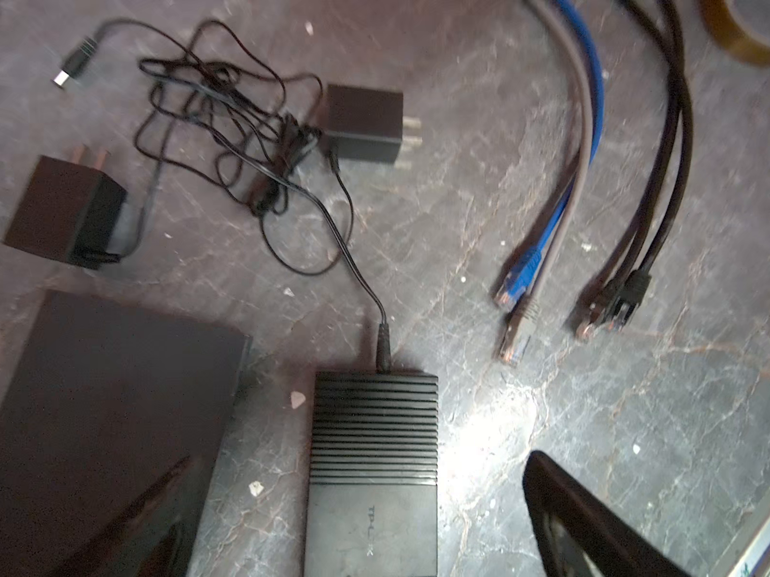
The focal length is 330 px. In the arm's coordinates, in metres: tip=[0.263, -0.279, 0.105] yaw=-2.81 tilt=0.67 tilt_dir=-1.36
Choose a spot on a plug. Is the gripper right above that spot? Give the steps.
Plug: at (67, 213)
Spot straight below the gripper: (346, 423)
Offset right in the picture ~ -0.148 m
Offset up in the picture ~ 0.101 m
Picture right, in the arm's axes = (cos(yaw), sin(yaw)) = (cos(-2.81), sin(-2.81)) = (-0.946, -0.326)
Picture up, in the arm's axes = (-sin(yaw), cos(yaw)) = (0.326, -0.946)
Move = offset right * picture right + offset up * picture up = -0.148 * (-0.946, -0.326) + 0.101 * (0.326, -0.946) = (0.173, -0.047) m
Goal = tip + move = (0.263, -0.279) + (0.173, -0.047) = (0.436, -0.326) m
Length of the move = sqrt(0.173**2 + (-0.047)**2) = 0.179 m
Lined up (within 0.02 m)? 0.179 >= 0.02, so no
